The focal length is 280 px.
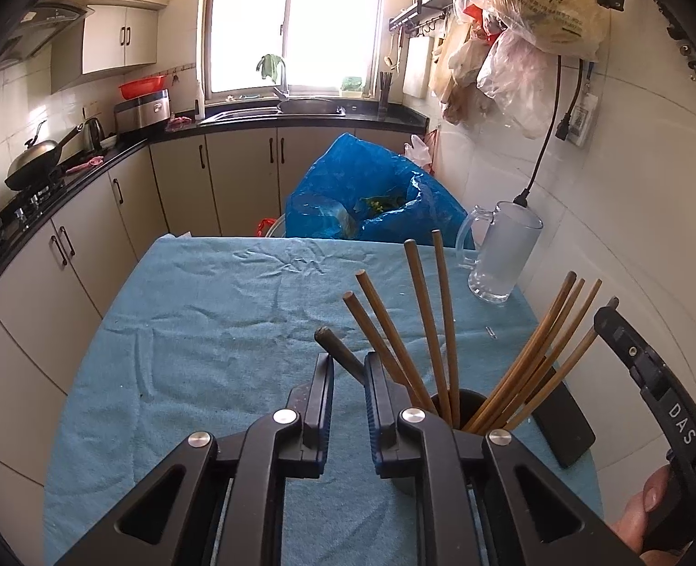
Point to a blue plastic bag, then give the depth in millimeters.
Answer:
[364,193], 739 millimeters

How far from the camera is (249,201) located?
4.618ft

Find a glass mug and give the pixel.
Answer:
(500,252)

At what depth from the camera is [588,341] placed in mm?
130

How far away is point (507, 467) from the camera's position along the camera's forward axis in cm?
5.0

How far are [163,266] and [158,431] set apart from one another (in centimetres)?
29.6

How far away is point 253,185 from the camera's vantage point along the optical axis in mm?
1345

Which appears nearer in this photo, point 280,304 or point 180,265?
point 280,304

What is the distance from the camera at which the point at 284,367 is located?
31.3 centimetres

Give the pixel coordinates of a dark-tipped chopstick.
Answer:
(340, 349)

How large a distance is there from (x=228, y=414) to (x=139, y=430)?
116 mm

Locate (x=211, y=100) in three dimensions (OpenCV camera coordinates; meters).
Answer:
(-0.953, -1.285, 1.502)

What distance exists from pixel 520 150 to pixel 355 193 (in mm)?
457

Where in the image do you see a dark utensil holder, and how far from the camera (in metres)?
(466, 406), 0.196 metres

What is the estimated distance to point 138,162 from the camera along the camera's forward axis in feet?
3.407

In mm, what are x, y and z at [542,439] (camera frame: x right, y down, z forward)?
(242, 193, 248)

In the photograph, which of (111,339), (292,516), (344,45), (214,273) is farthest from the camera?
(344,45)

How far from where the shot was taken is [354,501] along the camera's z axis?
0.678ft

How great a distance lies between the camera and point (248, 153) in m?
1.224

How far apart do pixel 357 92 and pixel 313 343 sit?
1785 mm

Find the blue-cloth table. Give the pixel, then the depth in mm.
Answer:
(223, 321), 352 mm
